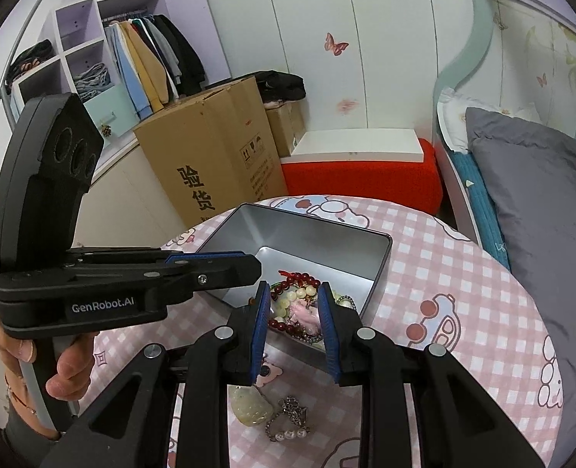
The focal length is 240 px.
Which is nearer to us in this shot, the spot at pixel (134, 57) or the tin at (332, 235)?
The tin at (332, 235).
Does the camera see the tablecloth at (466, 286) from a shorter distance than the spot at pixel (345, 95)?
Yes.
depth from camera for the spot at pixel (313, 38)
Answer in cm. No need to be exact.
~88 centimeters.
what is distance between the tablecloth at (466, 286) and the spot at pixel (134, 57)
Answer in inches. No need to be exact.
~51 inches.
